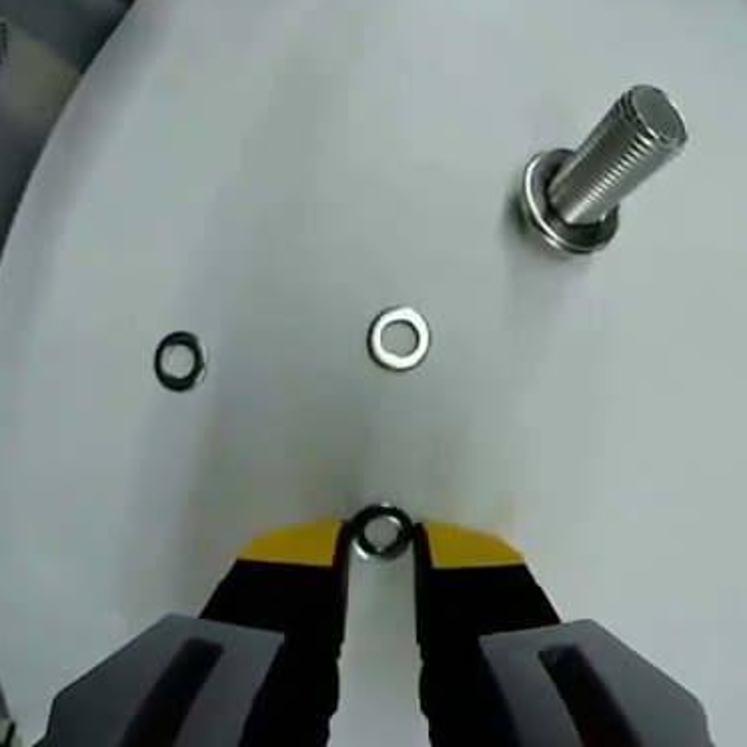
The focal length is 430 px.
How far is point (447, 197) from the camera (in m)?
0.134
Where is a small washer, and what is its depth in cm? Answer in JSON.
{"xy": [399, 315], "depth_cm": 12.9}
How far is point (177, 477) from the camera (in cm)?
12.4
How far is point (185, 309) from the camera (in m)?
0.130
